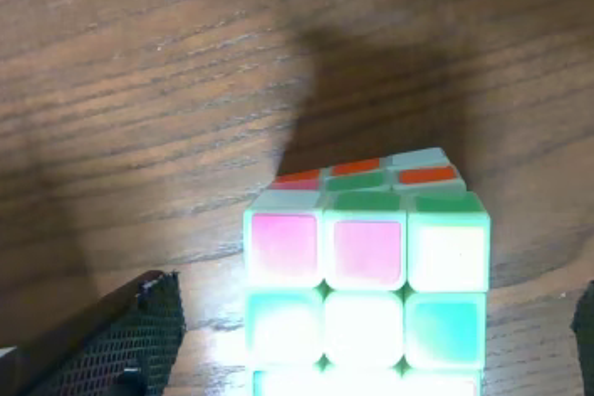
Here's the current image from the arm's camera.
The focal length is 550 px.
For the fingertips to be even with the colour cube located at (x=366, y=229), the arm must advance 2.9 centimetres.
